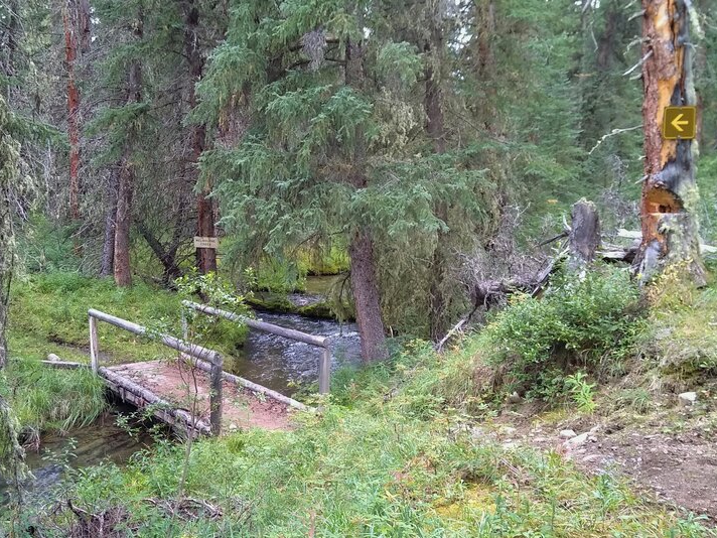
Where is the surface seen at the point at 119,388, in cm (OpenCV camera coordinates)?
(-350, 175, 819)

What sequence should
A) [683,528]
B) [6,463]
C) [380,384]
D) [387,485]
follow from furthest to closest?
[380,384]
[6,463]
[387,485]
[683,528]

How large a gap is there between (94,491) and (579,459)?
3803mm

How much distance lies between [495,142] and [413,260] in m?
2.20

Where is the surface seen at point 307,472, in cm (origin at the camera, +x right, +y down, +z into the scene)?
(-36, 143, 393)

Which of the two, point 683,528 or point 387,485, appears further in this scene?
point 387,485

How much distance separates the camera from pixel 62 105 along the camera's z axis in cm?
1510

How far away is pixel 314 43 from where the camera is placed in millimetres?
7722

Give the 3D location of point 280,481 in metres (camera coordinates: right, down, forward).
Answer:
(-0.56, 1.53, 4.01)

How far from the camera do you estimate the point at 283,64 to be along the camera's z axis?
27.1 ft

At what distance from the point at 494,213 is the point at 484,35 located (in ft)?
9.00

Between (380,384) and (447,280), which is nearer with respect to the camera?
(380,384)

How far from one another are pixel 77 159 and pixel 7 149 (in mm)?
11848

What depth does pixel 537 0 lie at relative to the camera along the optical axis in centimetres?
857

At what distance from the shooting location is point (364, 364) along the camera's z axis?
28.7 feet

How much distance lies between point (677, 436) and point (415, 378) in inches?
114

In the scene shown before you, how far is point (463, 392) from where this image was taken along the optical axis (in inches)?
194

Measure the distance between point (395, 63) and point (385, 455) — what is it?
5.06 metres

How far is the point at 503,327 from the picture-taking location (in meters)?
4.78

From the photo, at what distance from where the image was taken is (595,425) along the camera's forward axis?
3763mm

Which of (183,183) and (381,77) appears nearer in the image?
(381,77)

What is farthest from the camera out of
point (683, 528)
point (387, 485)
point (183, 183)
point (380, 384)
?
point (183, 183)

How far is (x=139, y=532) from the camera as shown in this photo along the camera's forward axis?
3758 mm
